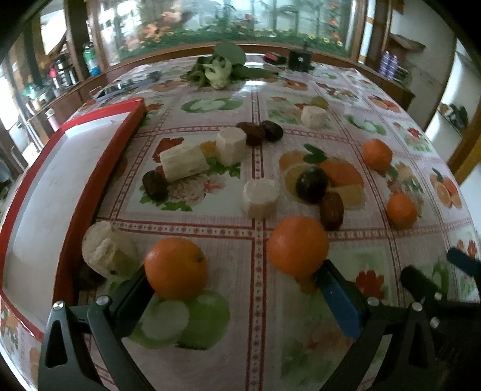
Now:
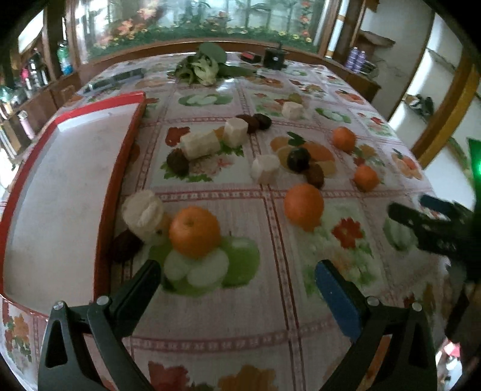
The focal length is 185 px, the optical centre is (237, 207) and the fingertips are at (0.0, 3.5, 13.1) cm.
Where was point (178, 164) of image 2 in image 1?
[152, 188]
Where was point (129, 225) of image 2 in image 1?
[85, 258]
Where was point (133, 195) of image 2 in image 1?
[96, 223]
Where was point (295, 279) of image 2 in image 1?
[271, 353]
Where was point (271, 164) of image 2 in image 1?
[265, 194]
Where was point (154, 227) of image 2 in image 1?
[105, 267]
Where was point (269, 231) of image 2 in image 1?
[250, 286]
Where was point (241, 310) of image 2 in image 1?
[192, 378]
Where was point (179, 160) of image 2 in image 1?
[153, 183]
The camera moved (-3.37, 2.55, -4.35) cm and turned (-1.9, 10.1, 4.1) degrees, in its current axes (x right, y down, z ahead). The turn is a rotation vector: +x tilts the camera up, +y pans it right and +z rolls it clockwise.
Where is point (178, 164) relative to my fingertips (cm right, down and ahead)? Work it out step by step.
Match in image 1: (152, 188)
Lens distortion: small
Without the rotation = (152, 188) rotated by (1.9, -10.1, -4.1) degrees = (107, 187)
Shift in x = 107 − 178 = -71 px
Pixels from centre = 107 − 237 = -130 px
Depth = (focal length × move right − pixels from centre × move ahead) ÷ shift = (185 × (-3.37) − (-130) × (-4.35)) ÷ (-71) = (-623.45 − 565.5) ÷ (-71) = -1188.95 ÷ (-71) = 16.7 cm
Right of the camera ≈ -5.7 cm
Down from the camera ≈ -4.1 cm
From the fingertips = (right, down, depth) − fingertips = (-5.7, -4.1, 16.7) − (0.0, 3.5, 13.1) = (-5.7, -7.6, 3.6) cm
If I closed now, would that point be between the fingertips? no
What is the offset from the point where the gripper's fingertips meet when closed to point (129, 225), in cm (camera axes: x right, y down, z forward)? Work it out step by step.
Match in image 1: (85, 258)
Lens distortion: too large to triangulate
Depth by eye ≈ 11.1 cm
Right of the camera ≈ -7.4 cm
Down from the camera ≈ 1.3 cm
From the fingertips = (right, down, depth) − fingertips = (-7.4, 1.3, 11.1) − (0.0, 3.5, 13.1) = (-7.4, -2.2, -2.0) cm
If I closed now, would that point be between the fingertips? no
